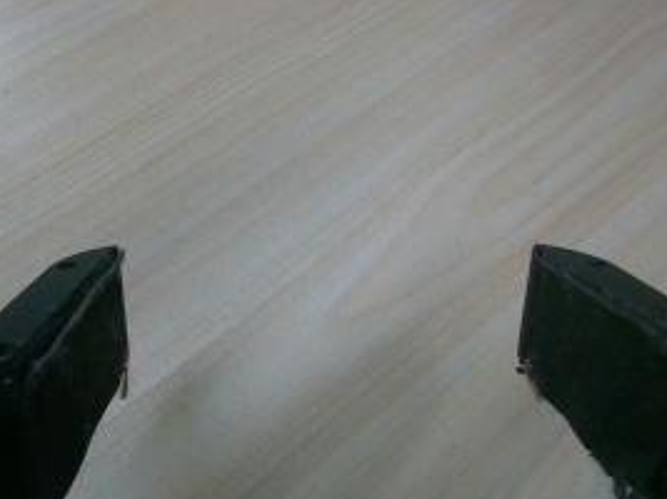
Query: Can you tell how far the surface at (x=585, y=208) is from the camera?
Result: 15.2 cm
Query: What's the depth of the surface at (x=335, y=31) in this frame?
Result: 17.6 cm
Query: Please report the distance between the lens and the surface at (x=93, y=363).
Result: 7.8 cm
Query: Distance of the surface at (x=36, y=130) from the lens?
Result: 14.7 cm
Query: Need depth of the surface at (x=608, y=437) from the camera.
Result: 8.2 cm
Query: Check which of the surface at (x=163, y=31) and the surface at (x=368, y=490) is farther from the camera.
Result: The surface at (x=163, y=31)
